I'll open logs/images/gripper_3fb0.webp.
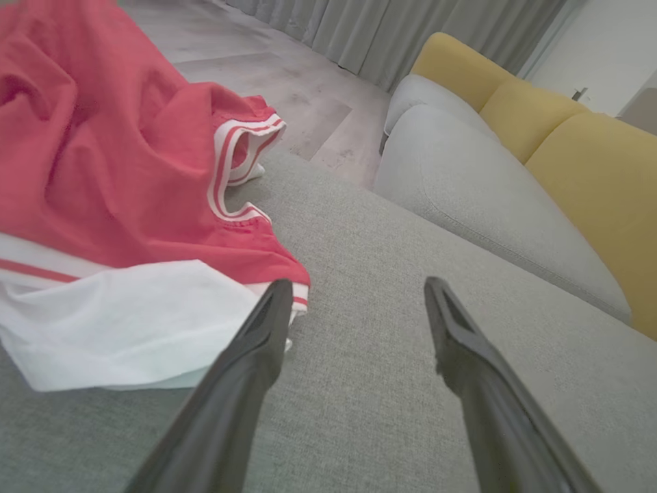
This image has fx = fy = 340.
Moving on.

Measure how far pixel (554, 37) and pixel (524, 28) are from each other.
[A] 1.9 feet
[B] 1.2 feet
[B]
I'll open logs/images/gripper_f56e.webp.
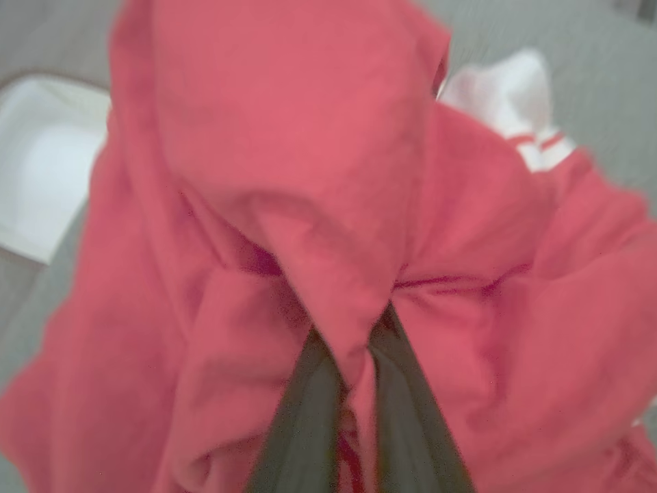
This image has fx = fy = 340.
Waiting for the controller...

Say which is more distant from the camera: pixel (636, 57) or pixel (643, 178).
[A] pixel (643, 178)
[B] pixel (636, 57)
[B]
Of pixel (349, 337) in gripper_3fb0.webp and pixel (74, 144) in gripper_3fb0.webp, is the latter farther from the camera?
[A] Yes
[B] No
[B]
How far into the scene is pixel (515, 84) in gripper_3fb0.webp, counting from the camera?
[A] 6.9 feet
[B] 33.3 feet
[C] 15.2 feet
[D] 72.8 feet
[A]
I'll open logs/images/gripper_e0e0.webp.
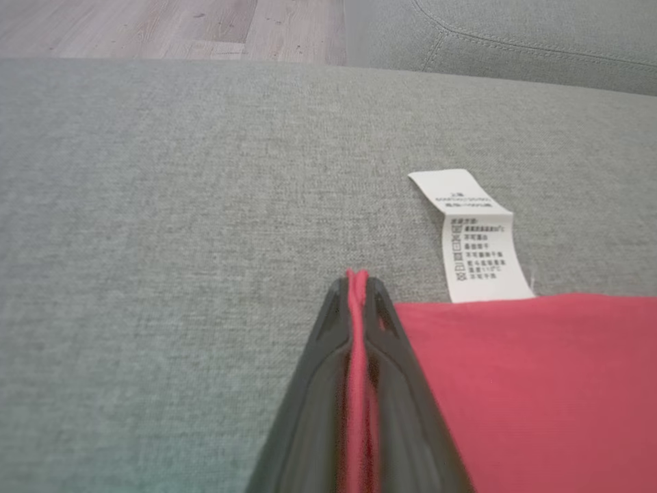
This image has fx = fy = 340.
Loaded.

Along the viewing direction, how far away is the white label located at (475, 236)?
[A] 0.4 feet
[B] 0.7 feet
[A]
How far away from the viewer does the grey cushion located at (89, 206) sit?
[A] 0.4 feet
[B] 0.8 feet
[A]
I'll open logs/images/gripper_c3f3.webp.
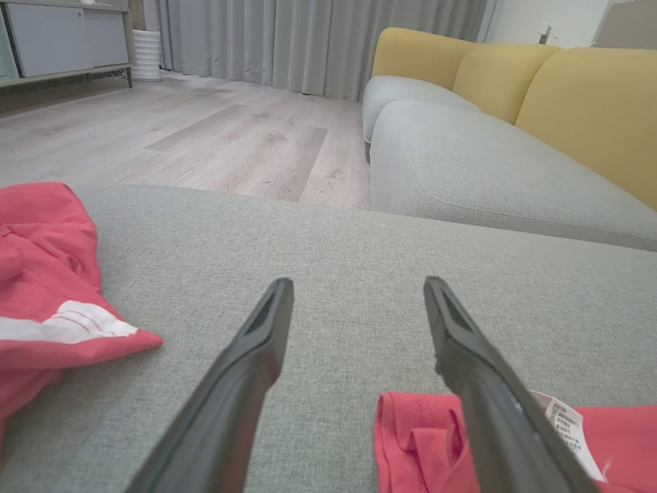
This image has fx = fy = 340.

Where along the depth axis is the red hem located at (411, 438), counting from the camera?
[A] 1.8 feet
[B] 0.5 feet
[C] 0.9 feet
[B]
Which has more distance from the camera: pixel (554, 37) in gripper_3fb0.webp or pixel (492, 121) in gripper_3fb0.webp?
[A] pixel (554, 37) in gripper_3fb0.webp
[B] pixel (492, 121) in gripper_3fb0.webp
[A]
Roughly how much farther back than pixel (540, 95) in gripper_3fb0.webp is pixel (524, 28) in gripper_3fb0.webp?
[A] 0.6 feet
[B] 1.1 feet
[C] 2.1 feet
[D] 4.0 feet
[D]
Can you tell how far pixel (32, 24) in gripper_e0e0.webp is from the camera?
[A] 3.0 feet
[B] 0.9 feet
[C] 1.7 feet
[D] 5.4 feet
[A]
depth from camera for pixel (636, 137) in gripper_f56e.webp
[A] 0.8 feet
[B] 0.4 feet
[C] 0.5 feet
[C]
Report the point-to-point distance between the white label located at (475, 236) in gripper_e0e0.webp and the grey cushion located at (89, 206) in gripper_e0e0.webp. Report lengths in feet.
0.4 feet
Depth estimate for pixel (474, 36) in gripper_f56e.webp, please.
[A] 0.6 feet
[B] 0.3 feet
[A]
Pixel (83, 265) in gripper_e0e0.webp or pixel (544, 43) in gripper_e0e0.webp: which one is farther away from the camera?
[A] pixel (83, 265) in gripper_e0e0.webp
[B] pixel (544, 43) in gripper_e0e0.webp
[B]
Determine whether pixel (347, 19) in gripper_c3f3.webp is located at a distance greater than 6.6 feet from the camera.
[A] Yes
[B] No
[A]
